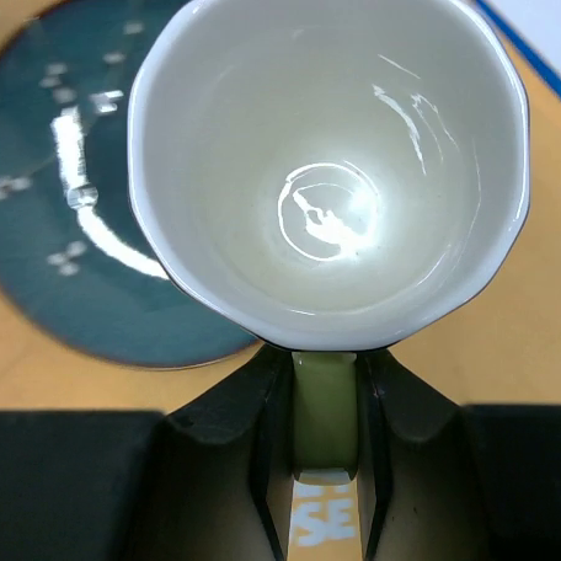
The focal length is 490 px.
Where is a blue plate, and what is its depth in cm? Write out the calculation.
Position in the image: (59, 240)
Edge pixels: (67, 2), (121, 362)
Size in pixels = √((121 - 67)² + (362 - 2)²) = 364 px
Physical size ≈ 19.5 cm
Distance = focal length · physical size / size in pixels = 490 · 19.5 / 364 = 26.2 cm
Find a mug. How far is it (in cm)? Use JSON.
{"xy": [330, 118], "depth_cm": 12.1}
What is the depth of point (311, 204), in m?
0.12
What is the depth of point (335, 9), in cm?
10.3
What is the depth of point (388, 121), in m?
0.12
